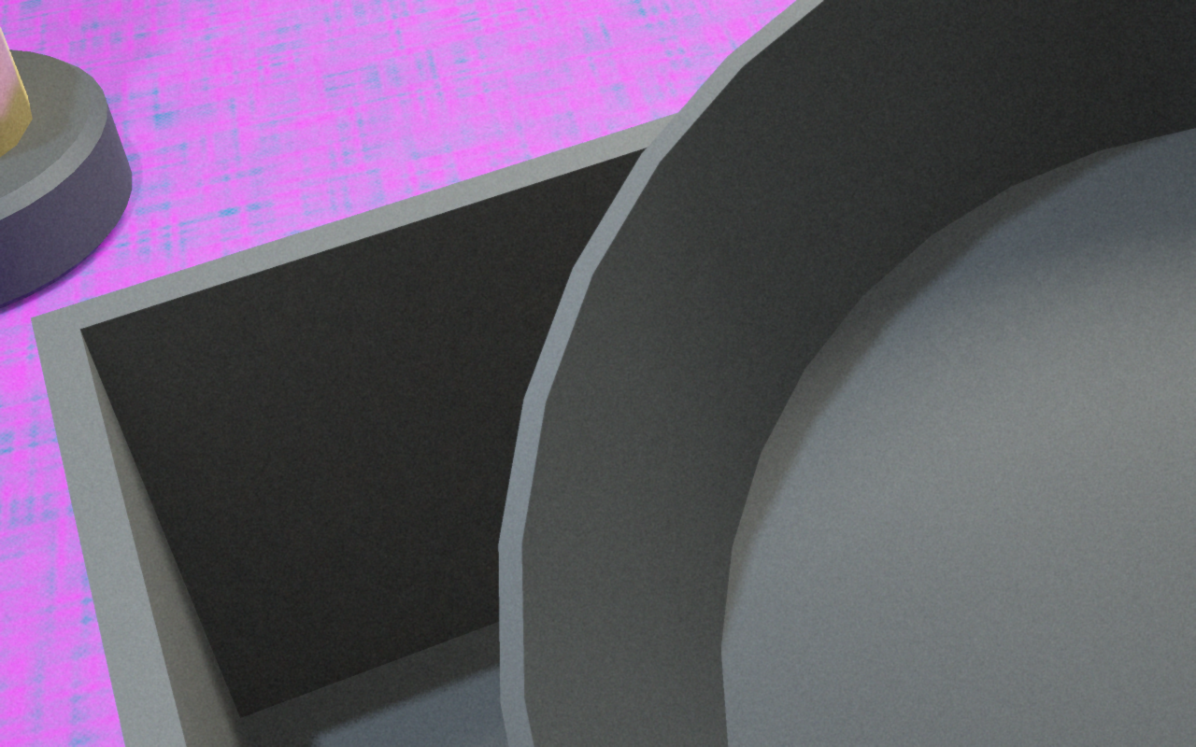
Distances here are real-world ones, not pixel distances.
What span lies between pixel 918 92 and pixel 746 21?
0.334 metres

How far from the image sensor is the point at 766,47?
0.835 feet

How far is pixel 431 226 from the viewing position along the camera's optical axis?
1.084 feet

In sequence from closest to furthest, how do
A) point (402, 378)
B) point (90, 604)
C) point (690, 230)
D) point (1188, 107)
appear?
point (690, 230) → point (1188, 107) → point (402, 378) → point (90, 604)

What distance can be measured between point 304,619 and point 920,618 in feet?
0.559

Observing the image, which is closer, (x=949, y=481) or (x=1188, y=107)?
(x=949, y=481)

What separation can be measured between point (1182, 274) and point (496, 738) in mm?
183

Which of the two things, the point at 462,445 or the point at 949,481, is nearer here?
the point at 949,481

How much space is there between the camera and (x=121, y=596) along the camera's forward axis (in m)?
0.265

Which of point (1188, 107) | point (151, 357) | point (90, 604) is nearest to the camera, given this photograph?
point (1188, 107)

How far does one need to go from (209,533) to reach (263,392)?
3.7 centimetres

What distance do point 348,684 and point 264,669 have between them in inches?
0.82

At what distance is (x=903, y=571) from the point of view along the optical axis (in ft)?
0.847

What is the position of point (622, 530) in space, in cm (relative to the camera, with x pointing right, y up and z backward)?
(0.3, -2.2, -24.0)

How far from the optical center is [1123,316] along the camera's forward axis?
27.4 cm

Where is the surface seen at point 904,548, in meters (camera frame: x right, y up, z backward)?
(0.046, -0.026, -0.260)

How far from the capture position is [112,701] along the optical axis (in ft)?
1.328

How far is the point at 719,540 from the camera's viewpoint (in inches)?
10.24

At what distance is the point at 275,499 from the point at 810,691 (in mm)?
146

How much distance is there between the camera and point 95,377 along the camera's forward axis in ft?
1.026

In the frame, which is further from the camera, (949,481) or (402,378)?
(402,378)

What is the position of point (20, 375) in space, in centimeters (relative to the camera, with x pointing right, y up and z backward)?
(-16.6, -0.1, -49.8)

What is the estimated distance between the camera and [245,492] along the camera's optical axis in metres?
0.353
